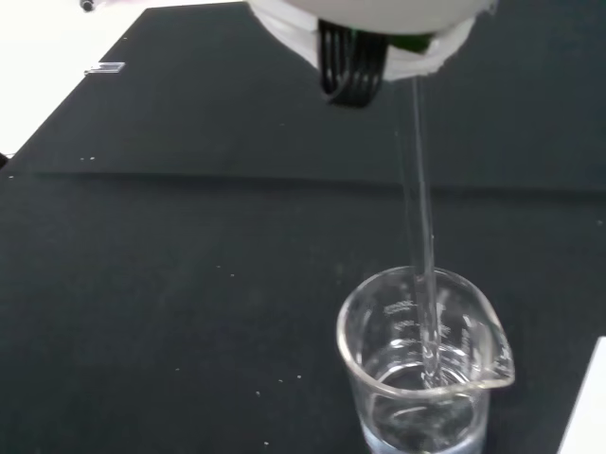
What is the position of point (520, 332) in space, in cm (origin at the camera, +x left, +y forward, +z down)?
(-12.8, 34.8, 6.3)

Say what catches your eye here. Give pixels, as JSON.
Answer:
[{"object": "small clear beaker", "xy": [418, 368]}, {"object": "thin glass rod", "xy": [423, 236]}]

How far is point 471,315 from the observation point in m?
0.269

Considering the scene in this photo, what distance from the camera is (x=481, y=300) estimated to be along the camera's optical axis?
0.838 feet

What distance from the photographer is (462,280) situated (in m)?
0.264

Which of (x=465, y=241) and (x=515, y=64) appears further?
(x=515, y=64)

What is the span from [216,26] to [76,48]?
1.835m

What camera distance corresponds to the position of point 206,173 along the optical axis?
50.8 centimetres

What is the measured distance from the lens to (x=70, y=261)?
0.459 metres

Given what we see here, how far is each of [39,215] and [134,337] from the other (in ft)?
0.597

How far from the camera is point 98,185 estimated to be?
522 millimetres

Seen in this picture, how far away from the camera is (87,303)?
1.394ft

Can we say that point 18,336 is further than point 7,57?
No

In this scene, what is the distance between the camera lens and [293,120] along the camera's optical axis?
21.29 inches

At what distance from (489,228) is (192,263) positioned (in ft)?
0.712

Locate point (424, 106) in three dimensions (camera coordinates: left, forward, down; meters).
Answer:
(-0.107, 0.520, -0.109)

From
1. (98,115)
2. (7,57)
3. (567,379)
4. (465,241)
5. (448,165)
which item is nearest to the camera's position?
(567,379)

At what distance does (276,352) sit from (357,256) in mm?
92
